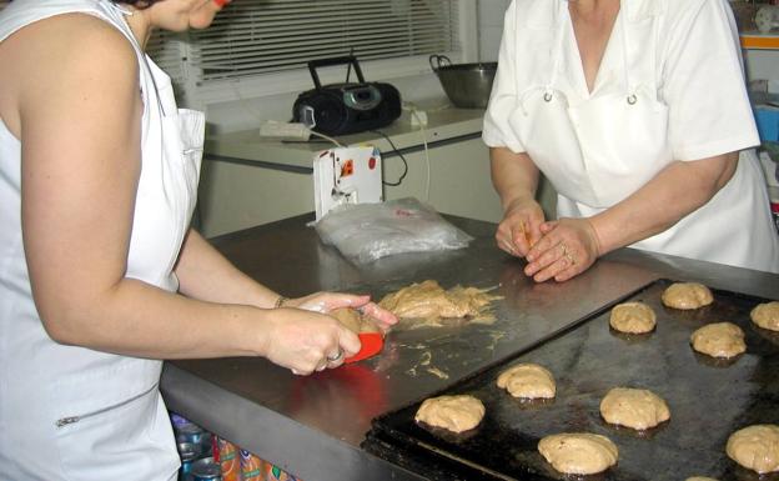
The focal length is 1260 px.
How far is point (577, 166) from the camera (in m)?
2.744
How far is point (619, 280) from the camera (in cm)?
248.5
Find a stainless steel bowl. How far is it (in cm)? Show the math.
Pixel: (465, 81)
Edge pixels: (430, 63), (488, 93)
Apparent size = √((488 − 430)² + (93 − 63)²) = 65 px
Physical size ≈ 21.5 cm
Distance = focal length × physical size ÷ apparent size = 1260 × 21.5 ÷ 65 = 416.8 cm
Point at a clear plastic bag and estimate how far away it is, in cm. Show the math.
Pixel: (388, 230)
Edge pixels: (316, 229), (472, 238)
Apparent size = √((472 − 316)² + (238 − 229)²) = 156 px
Physical size ≈ 34.5 cm
Distance = focal length × physical size ÷ apparent size = 1260 × 34.5 ÷ 156 = 278.7 cm
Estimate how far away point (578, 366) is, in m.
2.172
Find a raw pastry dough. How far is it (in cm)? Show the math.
Pixel: (436, 301)
Edge pixels: (378, 302), (499, 297)
Apparent size = √((499 − 378)² + (302 − 297)²) = 121 px
Physical size ≈ 23.1 cm
Distance = focal length × physical size ÷ apparent size = 1260 × 23.1 ÷ 121 = 240.5 cm
